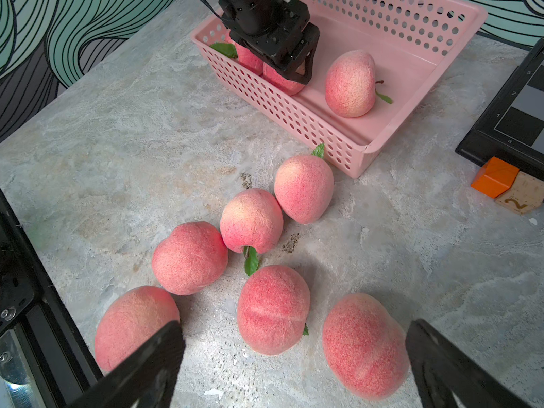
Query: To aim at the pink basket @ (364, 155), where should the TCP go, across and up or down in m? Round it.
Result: right 0.08, up 0.02
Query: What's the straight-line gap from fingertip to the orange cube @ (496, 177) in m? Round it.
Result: 0.30
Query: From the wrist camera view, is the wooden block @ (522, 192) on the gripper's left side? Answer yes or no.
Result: No
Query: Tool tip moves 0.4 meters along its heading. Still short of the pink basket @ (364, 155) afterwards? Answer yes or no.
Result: No
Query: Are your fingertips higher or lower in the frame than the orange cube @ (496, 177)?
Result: Lower
